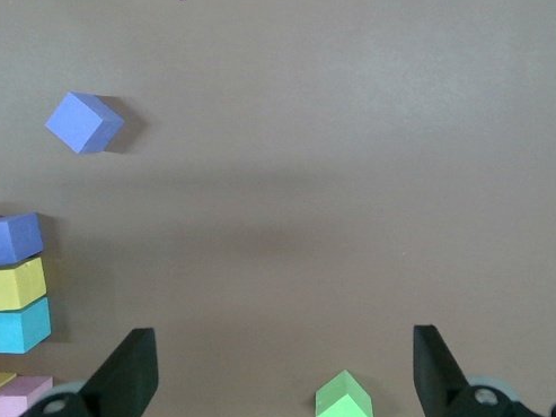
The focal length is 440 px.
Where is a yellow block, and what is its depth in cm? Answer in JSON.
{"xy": [5, 288], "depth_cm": 61.2}
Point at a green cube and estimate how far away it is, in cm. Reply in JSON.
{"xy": [343, 406], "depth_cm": 60.8}
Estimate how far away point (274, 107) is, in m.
0.621
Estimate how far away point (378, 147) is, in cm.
62.0
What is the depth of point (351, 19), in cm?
60.1
